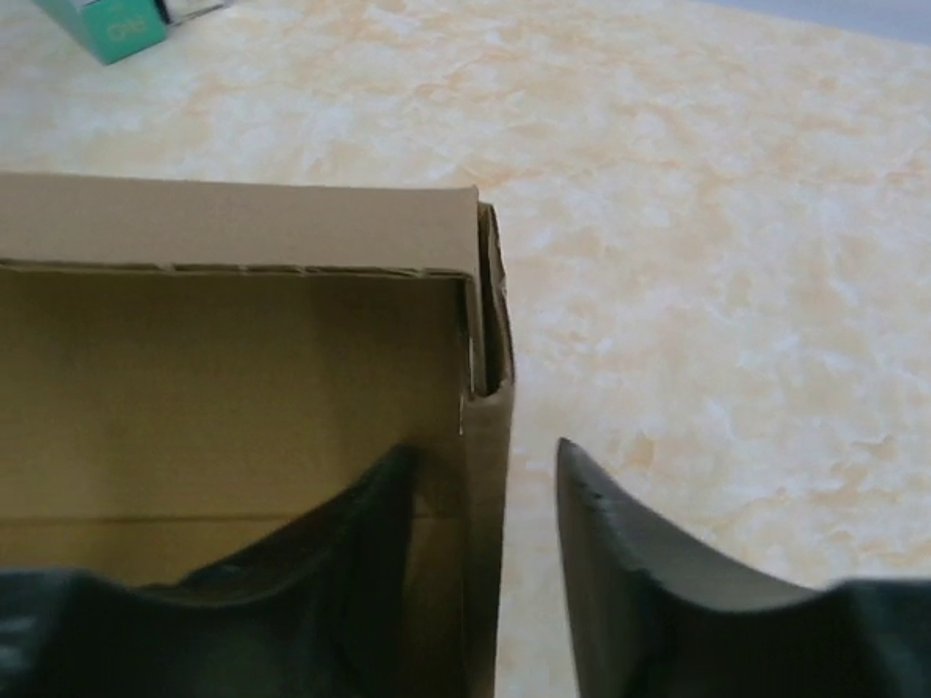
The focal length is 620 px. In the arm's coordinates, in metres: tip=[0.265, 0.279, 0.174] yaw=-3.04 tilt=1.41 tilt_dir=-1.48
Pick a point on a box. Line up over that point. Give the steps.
Box: at (116, 24)
Where the gripper would land: (462, 588)
Gap right in the picture ≈ -0.241 m
Gap up in the picture ≈ 0.346 m
Picture right, in the arm's axes = (cos(yaw), sin(yaw)) = (cos(-3.04), sin(-3.04)) = (-0.995, -0.101)
Picture up, in the arm's axes = (-sin(yaw), cos(yaw)) = (0.101, -0.995)
Move = gap right × picture right + gap up × picture up = -0.241 × (-0.995, -0.101) + 0.346 × (0.101, -0.995) = (0.275, -0.320) m
Target = tip + move = (0.265, 0.279) + (0.275, -0.320) = (0.540, -0.041) m
Distance to move = √(0.275² + (-0.320)²) = 0.422 m
Lined up to begin with (within 0.02 m)? 0.422 ≥ 0.02, so no
